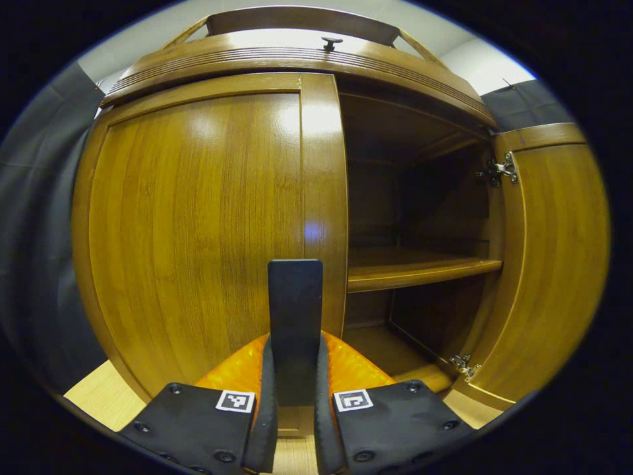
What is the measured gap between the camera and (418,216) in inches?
18.28

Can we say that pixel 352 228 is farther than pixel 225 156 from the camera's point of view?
Yes

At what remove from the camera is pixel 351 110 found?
23.3 centimetres

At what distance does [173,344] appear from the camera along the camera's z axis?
142mm

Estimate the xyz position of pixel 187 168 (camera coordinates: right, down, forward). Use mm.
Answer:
(-104, -66, 142)

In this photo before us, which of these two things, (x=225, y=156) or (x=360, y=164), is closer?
(x=225, y=156)

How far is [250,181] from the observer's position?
5.97 inches

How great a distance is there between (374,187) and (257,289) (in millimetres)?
458

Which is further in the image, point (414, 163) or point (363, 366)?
point (414, 163)

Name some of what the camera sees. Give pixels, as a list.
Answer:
- glossy brown shoe cabinet [293, 63]

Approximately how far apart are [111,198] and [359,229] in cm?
49.5

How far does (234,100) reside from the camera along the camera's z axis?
144mm

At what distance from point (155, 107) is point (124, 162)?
0.073 metres

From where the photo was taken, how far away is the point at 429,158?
0.389 meters

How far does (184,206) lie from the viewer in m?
0.142

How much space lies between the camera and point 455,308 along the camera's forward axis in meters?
0.317

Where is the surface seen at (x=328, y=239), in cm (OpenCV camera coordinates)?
(0.9, 0.2, 15.8)

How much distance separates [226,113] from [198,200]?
93mm
